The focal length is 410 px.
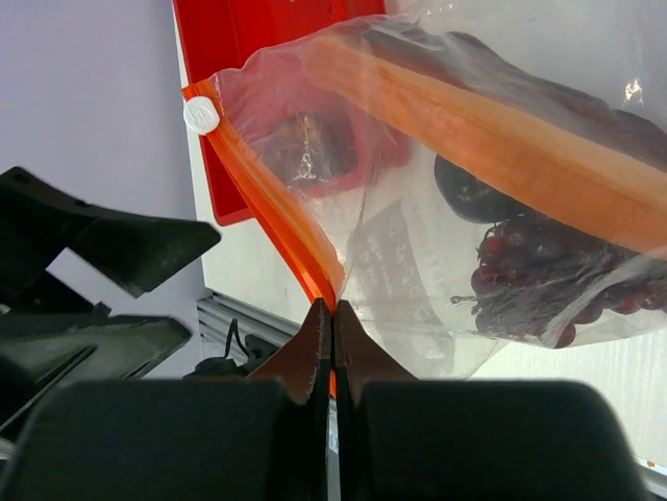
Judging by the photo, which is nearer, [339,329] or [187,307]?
[339,329]

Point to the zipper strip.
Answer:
[313, 273]

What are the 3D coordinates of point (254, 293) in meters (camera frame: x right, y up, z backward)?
(-0.133, -0.062, -0.653)

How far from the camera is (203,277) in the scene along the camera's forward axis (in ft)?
2.749

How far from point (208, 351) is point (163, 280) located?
633mm

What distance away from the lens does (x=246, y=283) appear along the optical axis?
0.669 m

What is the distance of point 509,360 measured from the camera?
13.63 inches

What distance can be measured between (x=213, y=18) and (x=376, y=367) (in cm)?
57.9

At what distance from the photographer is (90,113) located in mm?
664

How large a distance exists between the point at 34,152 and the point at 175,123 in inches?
9.06

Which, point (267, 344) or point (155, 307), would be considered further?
point (155, 307)

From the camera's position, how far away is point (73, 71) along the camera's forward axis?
0.641 m

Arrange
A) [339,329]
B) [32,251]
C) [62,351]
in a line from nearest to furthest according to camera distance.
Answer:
[339,329]
[62,351]
[32,251]

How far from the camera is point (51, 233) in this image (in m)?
0.231

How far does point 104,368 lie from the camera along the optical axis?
0.170m

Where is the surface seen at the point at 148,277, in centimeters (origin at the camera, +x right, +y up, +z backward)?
(-11.7, -1.4, -25.1)

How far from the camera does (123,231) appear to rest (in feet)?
0.774

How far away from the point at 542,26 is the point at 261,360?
54.8cm
